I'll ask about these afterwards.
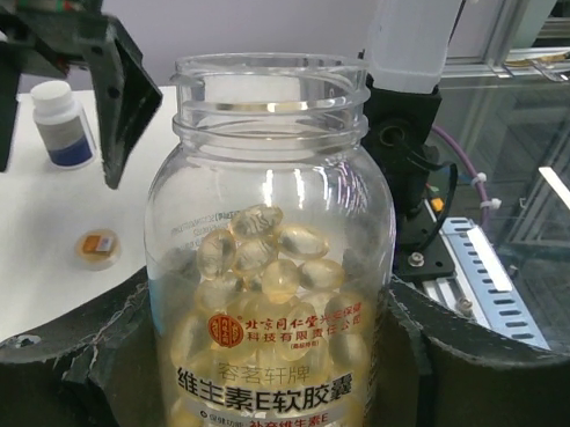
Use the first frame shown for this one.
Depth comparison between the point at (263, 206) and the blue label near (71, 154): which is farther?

The blue label near (71, 154)

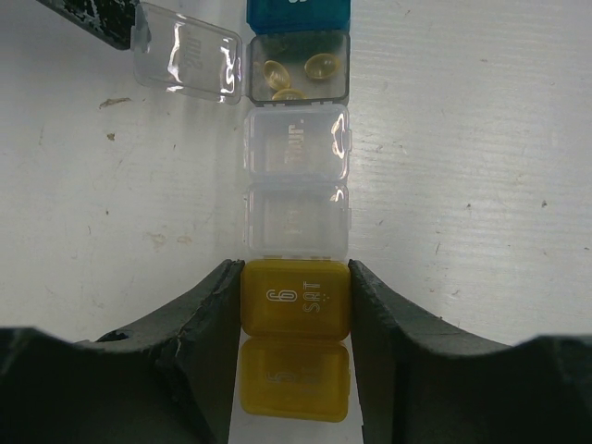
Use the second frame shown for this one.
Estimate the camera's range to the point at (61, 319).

6.7 in

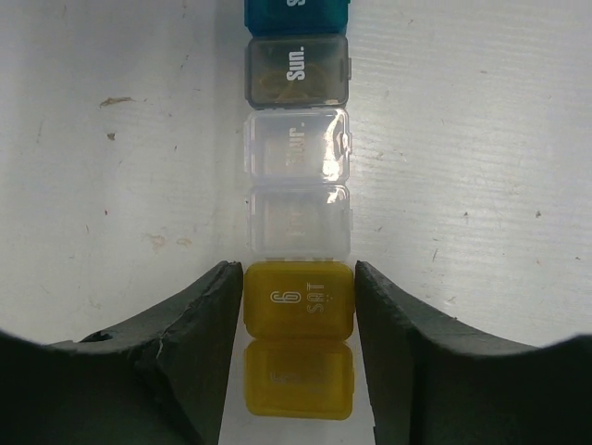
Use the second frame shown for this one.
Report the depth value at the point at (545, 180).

5.7 in

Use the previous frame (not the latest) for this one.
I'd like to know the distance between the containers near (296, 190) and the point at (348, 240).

1.3 in

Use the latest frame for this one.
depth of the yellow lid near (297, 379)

5.2 in

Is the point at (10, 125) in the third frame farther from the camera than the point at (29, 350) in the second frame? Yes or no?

Yes

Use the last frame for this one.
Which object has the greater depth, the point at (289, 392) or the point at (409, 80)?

The point at (409, 80)

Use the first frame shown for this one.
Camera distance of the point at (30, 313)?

14.4 in

